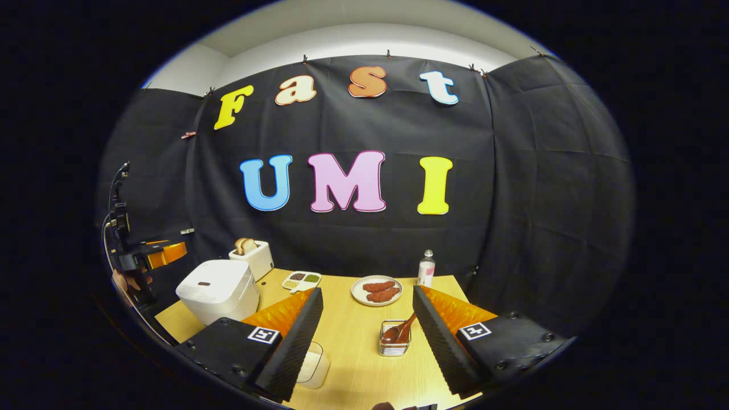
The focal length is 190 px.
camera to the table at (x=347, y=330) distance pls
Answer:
Roughly 0.449 m from the viewpoint.
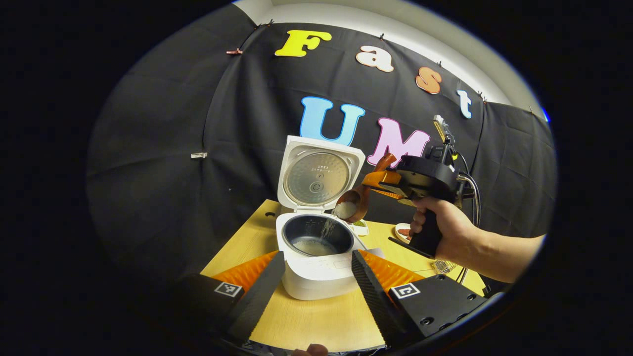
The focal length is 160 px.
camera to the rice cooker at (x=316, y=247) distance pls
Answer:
Roughly 0.486 m from the viewpoint.
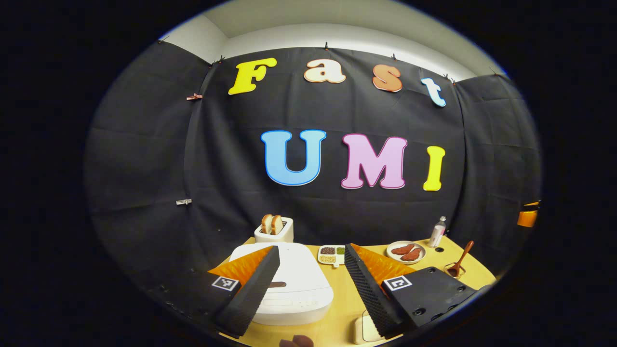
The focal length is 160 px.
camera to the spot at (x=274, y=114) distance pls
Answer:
Roughly 0.731 m from the viewpoint.
